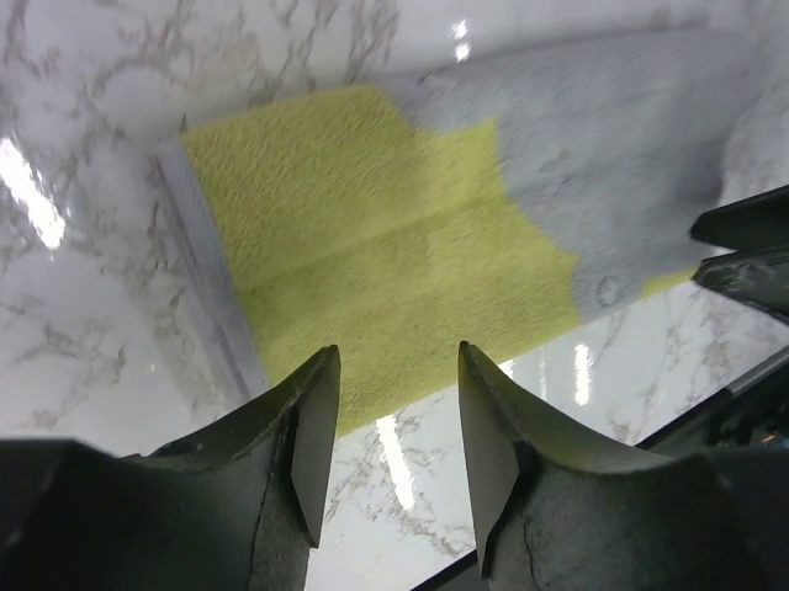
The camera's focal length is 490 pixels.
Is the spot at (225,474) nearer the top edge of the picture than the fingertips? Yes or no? no
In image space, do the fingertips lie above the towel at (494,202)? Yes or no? no
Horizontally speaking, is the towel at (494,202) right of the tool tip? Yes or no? yes
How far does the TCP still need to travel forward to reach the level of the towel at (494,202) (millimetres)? 70mm
